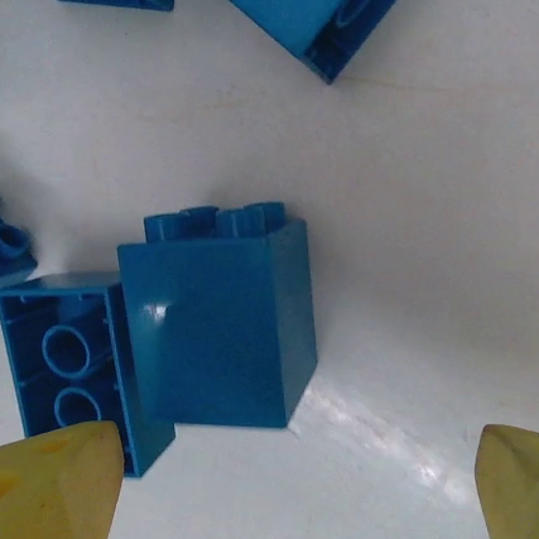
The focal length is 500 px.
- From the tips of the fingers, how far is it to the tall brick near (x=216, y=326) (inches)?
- around 1.1 inches
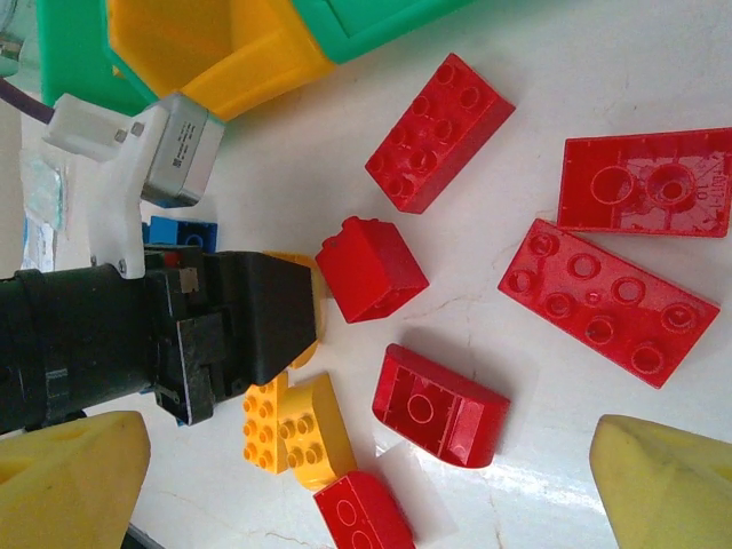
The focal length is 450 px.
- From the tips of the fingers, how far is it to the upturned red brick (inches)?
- around 4.2 inches
